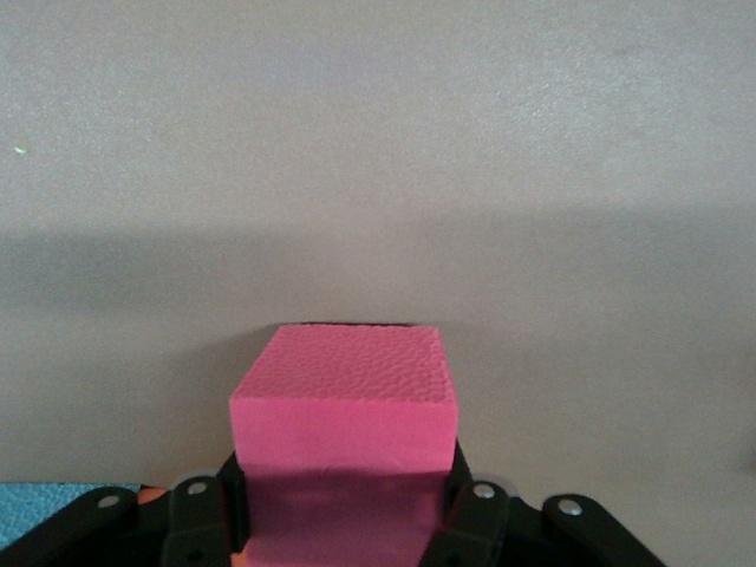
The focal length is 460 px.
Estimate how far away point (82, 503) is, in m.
0.105
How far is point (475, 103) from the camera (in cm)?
16.7
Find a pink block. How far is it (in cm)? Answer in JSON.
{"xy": [345, 408], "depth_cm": 11.6}
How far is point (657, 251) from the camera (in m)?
0.184
